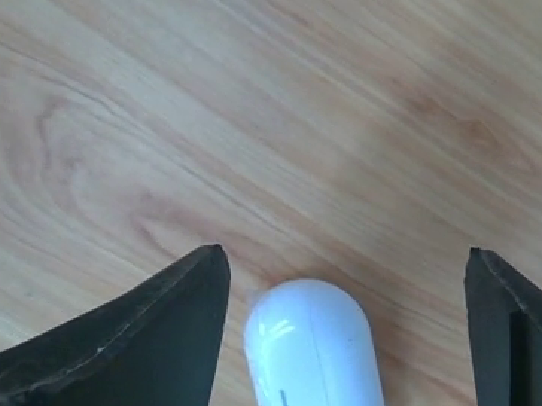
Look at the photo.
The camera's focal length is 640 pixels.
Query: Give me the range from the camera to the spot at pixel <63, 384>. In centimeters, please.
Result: Looks like 7.7 cm.
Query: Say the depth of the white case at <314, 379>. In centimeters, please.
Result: It's about 19.3 cm away.
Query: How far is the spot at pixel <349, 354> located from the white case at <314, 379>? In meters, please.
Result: 0.013 m
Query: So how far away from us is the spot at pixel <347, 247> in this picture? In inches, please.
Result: Close to 8.1 in.
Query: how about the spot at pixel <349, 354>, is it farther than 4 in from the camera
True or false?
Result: True.
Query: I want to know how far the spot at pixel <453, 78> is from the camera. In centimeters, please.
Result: 18.5 cm, roughly.
